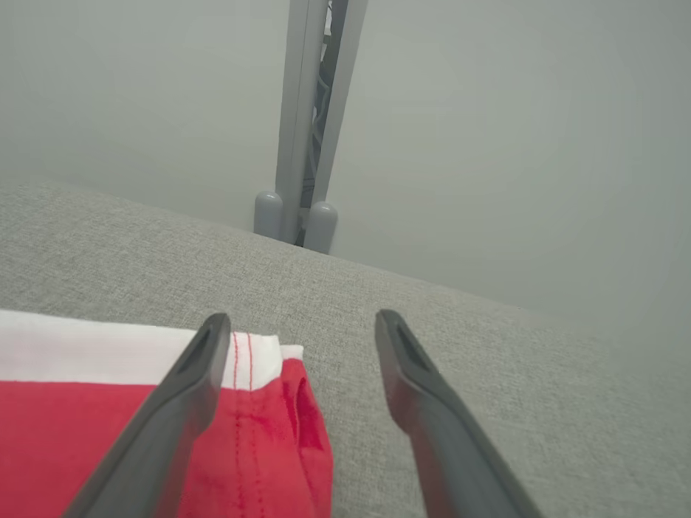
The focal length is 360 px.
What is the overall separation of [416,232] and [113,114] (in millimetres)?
456

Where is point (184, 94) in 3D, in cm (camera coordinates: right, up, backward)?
(-20.6, 21.1, -45.9)

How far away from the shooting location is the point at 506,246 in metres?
0.499

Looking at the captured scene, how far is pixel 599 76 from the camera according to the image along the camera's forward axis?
37.6 cm

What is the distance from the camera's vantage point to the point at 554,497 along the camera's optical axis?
13.7 centimetres

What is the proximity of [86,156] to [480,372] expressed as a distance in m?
0.637

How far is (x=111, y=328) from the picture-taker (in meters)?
0.147

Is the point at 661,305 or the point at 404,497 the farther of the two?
the point at 661,305

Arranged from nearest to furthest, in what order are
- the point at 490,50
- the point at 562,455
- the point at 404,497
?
the point at 404,497 < the point at 562,455 < the point at 490,50

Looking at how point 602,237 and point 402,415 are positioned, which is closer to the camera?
point 402,415

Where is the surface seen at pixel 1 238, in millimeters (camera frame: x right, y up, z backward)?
(-187, 12, -175)

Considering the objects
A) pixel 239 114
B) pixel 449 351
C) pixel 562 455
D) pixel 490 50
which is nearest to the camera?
pixel 562 455

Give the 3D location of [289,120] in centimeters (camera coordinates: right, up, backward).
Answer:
(-7.0, 17.0, -45.9)

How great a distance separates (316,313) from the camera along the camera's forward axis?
0.185 m

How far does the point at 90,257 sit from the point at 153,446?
16.1 cm

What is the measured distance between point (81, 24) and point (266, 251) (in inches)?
17.70

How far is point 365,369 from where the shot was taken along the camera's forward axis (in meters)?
0.164

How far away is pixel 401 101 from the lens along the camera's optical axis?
0.426 m

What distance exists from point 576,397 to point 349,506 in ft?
0.425

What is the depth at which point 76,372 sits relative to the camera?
13.1 centimetres

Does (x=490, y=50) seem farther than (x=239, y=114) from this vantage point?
No

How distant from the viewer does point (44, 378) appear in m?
0.125

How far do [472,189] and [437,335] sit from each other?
312 mm
